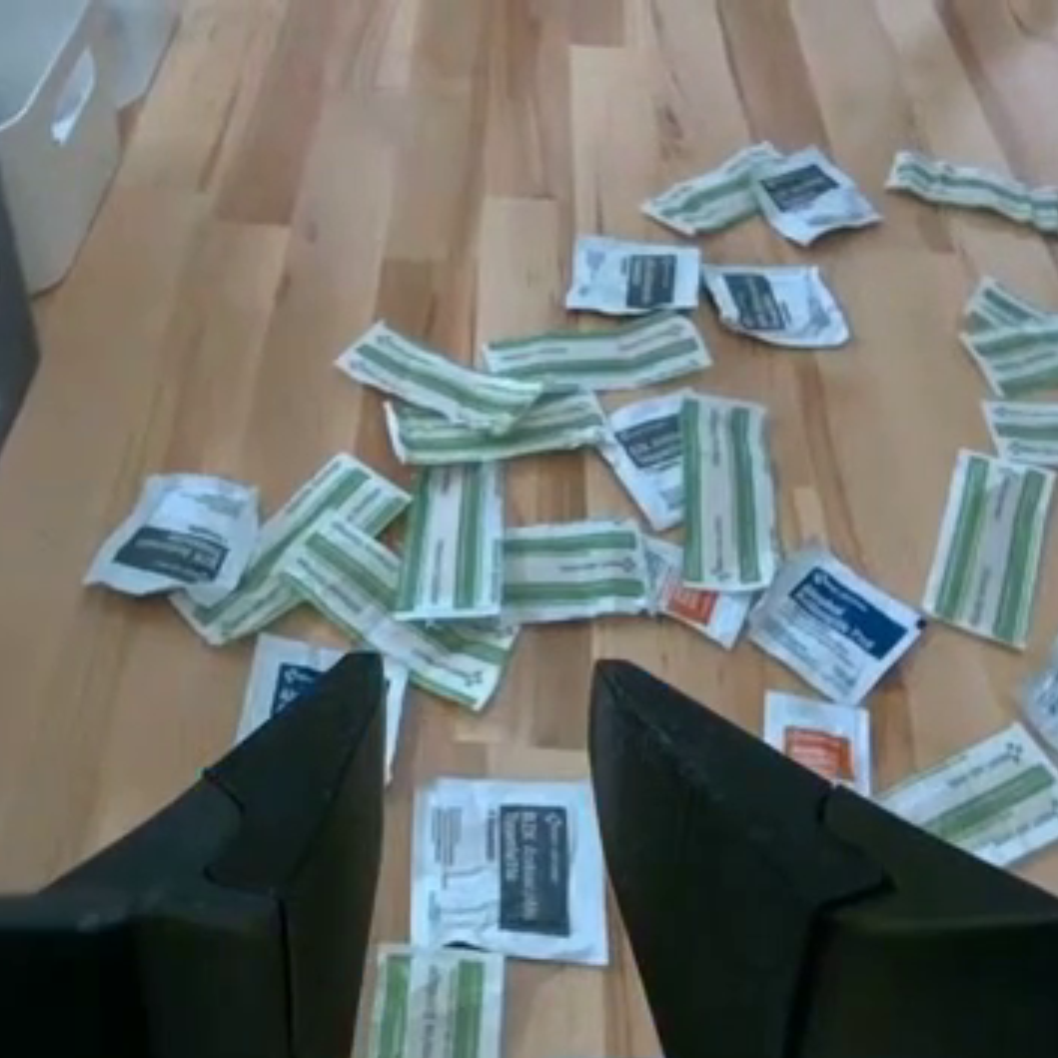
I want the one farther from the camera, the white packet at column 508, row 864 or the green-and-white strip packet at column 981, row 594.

The green-and-white strip packet.

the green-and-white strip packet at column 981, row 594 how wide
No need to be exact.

4 centimeters.

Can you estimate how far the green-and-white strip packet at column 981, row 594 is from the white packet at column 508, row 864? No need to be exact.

20 centimeters.

